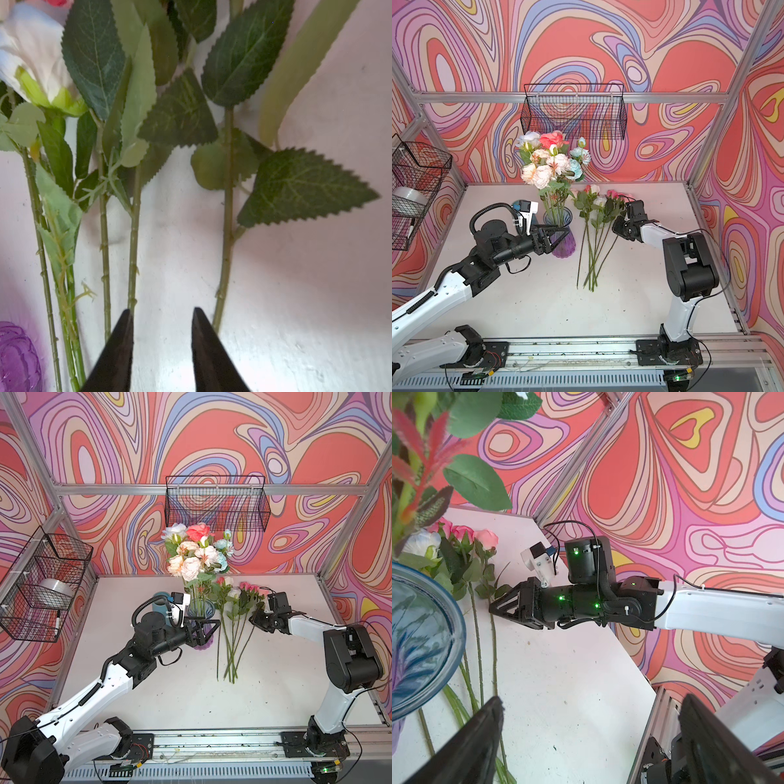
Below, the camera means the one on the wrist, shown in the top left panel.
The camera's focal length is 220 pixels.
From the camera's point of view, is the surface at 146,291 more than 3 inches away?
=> Yes
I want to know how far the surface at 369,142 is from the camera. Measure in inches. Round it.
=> Approx. 4 inches
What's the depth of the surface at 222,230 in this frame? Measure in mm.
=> Approx. 128 millimeters
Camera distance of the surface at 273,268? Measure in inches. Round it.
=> Approx. 5 inches
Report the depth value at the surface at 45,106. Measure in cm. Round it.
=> Approx. 13 centimeters
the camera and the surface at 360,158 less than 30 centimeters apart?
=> Yes
